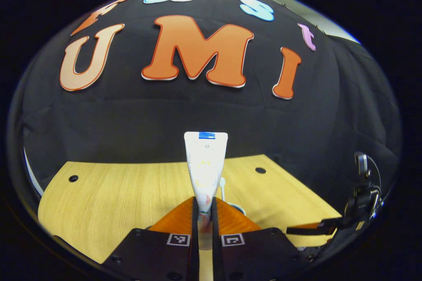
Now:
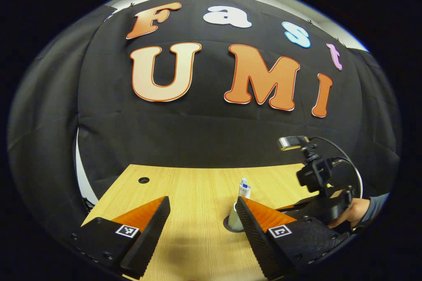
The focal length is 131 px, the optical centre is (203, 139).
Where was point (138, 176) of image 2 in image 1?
[70, 174]
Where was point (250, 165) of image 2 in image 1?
hidden
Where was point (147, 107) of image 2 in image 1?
[70, 98]
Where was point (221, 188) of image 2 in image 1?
[150, 187]
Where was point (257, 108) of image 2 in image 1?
[190, 85]
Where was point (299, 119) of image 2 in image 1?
[255, 100]
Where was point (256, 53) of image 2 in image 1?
[191, 21]
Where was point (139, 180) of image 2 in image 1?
[70, 179]
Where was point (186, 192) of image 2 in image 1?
[109, 194]
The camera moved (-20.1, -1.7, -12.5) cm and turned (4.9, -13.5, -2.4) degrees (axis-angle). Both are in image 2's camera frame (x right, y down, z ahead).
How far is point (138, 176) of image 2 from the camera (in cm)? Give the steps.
In image 1: (70, 174)
Lens distortion: too large to triangulate
Estimated depth ≈ 61.0 cm
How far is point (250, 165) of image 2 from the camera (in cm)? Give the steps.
In image 1: hidden, so can't triangulate
Estimated depth ≈ 74.6 cm
